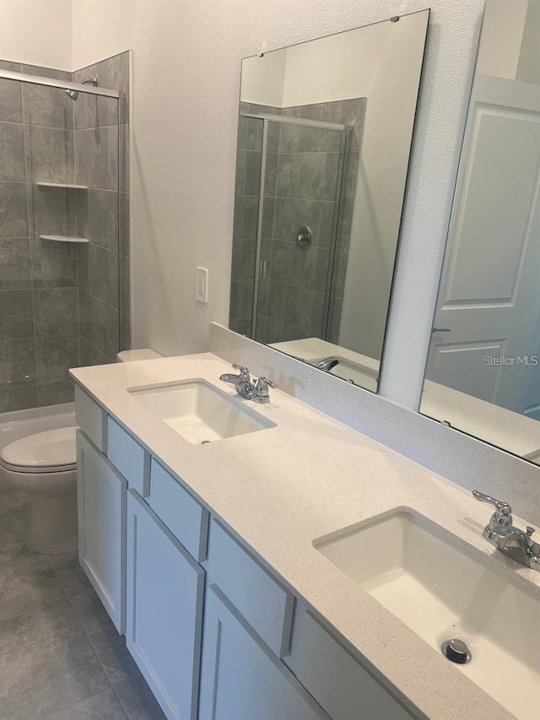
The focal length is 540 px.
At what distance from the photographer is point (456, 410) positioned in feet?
4.11

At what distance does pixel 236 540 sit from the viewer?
1060 millimetres

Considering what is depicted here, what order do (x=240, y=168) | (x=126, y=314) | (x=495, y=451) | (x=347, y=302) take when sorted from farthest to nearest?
(x=126, y=314)
(x=240, y=168)
(x=347, y=302)
(x=495, y=451)

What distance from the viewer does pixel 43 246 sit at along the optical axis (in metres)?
3.06

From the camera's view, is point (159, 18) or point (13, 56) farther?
point (13, 56)

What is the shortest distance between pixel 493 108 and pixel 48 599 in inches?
83.9

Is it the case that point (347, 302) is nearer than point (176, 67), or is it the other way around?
point (347, 302)

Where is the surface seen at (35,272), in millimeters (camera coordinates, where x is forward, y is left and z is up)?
(3070, 1327, 497)

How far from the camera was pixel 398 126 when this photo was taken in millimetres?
1302

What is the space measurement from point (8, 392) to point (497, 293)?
9.27ft

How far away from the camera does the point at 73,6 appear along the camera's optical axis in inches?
113

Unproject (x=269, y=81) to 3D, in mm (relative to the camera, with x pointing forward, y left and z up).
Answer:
(1725, 1, 886)

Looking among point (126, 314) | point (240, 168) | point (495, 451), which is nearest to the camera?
point (495, 451)

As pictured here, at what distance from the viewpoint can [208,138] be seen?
2014mm

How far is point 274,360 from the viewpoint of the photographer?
71.9 inches

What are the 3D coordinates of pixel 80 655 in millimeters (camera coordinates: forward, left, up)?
(1812, 633, -987)

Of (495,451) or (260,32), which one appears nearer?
(495,451)

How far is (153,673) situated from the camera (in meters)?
1.52

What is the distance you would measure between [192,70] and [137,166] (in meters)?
0.59

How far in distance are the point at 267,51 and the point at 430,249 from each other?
92cm

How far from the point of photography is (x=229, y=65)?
73.8 inches

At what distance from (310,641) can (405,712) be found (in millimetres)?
191

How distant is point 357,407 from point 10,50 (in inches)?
105
